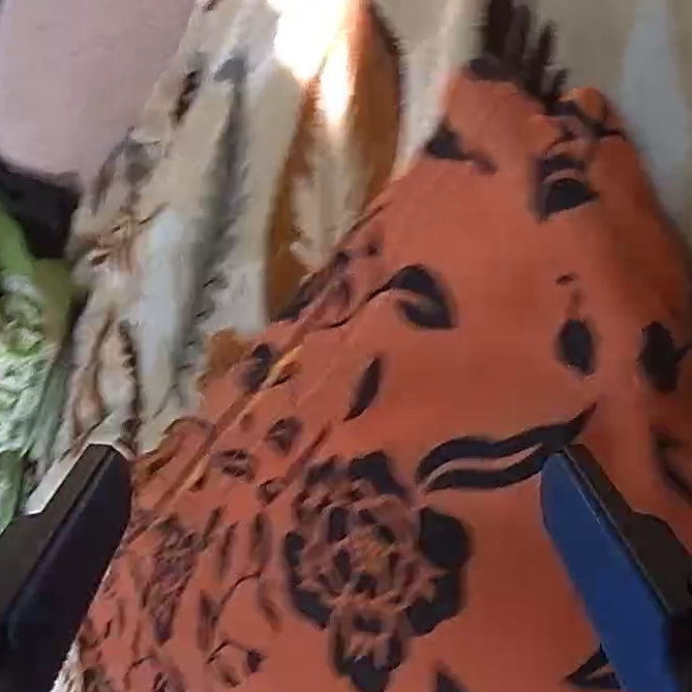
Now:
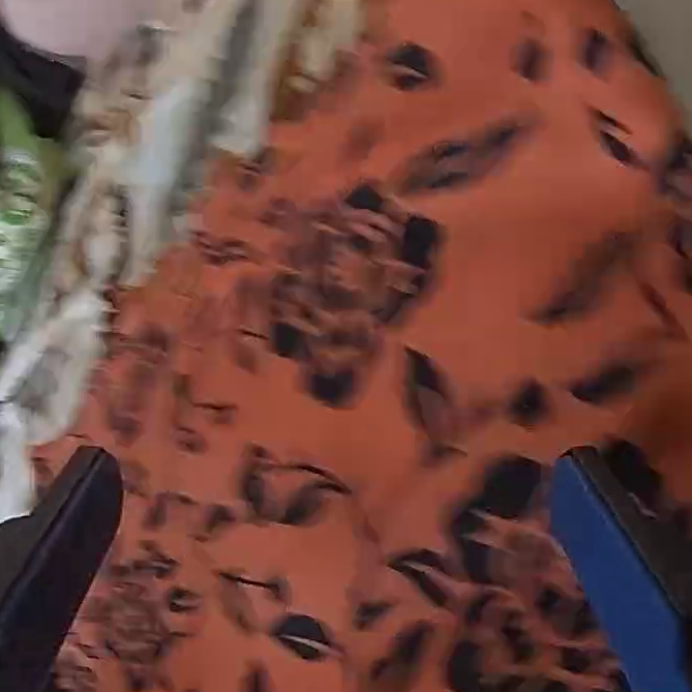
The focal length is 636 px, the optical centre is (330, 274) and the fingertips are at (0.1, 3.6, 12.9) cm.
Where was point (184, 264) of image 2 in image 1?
[197, 458]
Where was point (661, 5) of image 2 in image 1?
out of view
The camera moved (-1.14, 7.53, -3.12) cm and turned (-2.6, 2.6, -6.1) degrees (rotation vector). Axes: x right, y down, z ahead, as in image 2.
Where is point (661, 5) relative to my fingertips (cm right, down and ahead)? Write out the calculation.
In image 1: out of view, so can't triangulate
Estimated depth ~ 15.9 cm
Right of the camera ~ 9.9 cm
Down from the camera ~ -8.0 cm
From the fingertips = (right, down, depth) - fingertips = (9.9, -8.0, 15.9) - (0.1, 3.6, 12.9) = (9.8, -11.6, 3.0) cm
Between the fingers? no
